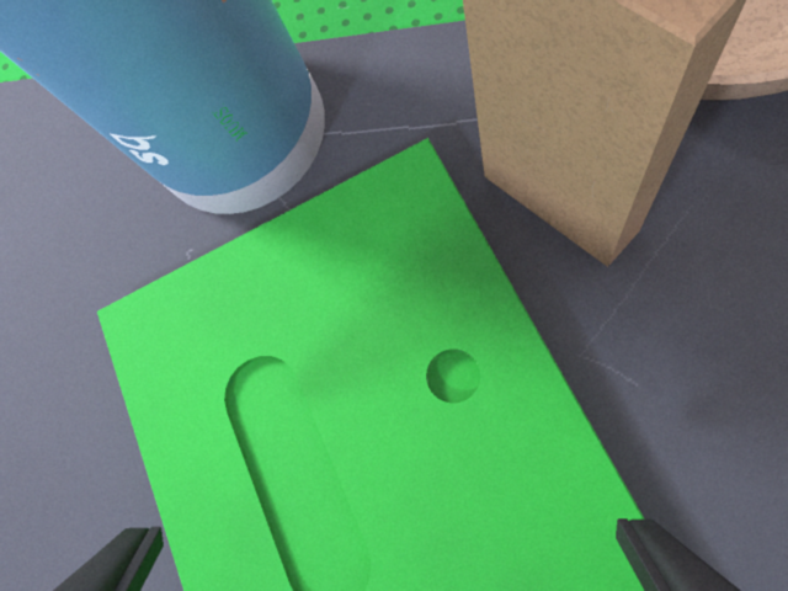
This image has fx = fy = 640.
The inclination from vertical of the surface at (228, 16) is 0°.
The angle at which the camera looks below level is 71°.
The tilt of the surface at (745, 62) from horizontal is 25°.
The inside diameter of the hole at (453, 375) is 1.5 cm.
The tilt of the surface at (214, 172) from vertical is 0°.
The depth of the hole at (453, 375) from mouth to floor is 0.4 cm.
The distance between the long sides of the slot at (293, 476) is 2.3 cm.
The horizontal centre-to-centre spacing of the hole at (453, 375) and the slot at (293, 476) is 5.3 cm.
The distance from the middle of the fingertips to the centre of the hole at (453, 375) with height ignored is 4.1 cm.
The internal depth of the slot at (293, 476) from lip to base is 0.3 cm.
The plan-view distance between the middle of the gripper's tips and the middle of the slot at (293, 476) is 3.5 cm.
